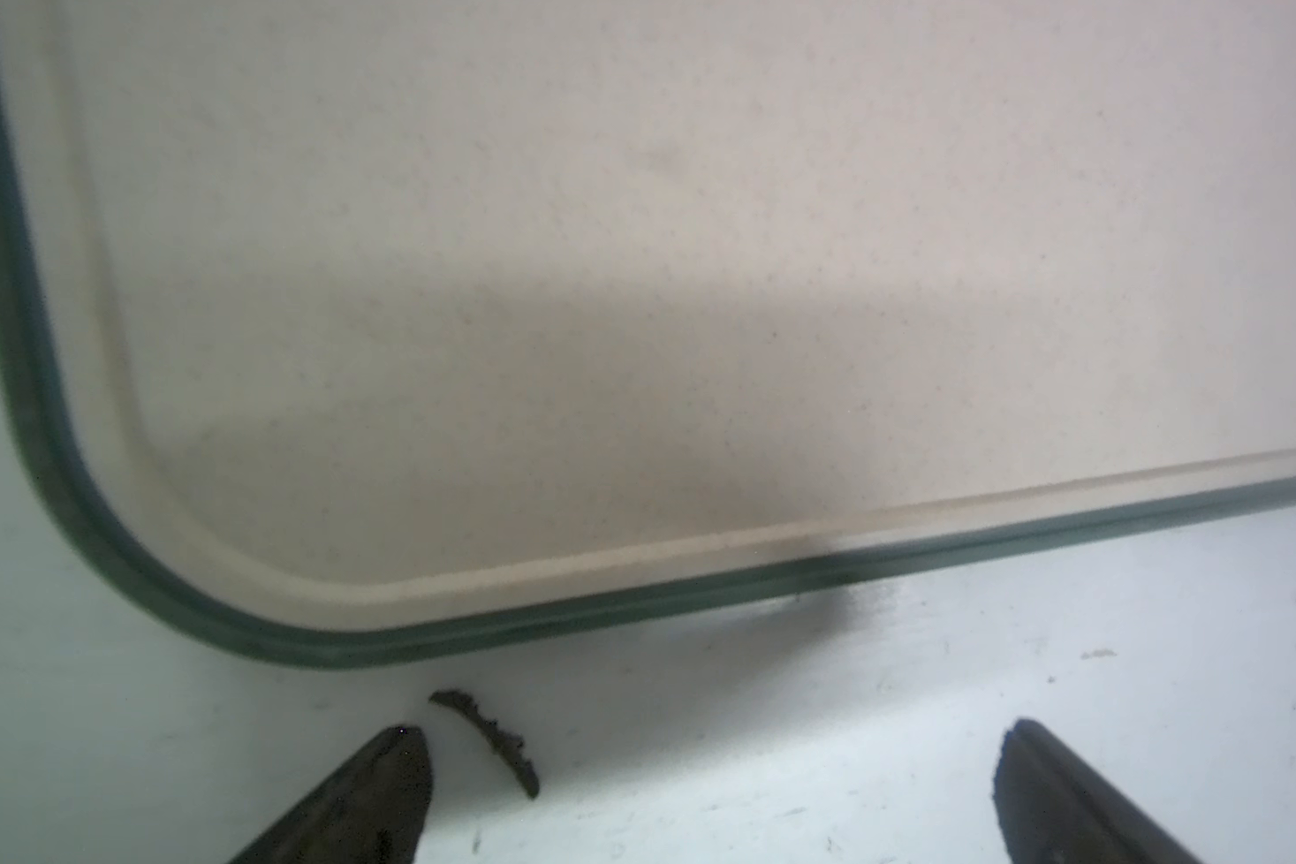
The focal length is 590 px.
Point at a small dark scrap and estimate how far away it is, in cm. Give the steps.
Position in the image: (509, 744)
Edges: (446, 690), (539, 781)
Size in pixels = √((539 - 446)² + (781 - 690)²) = 130 px
Physical size ≈ 2.2 cm
Distance from the camera = focal length · physical size / size in pixels = 590 · 2.2 / 130 = 10.0 cm
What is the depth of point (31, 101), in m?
0.071
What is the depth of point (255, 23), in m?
0.075
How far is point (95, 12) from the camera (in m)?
0.071
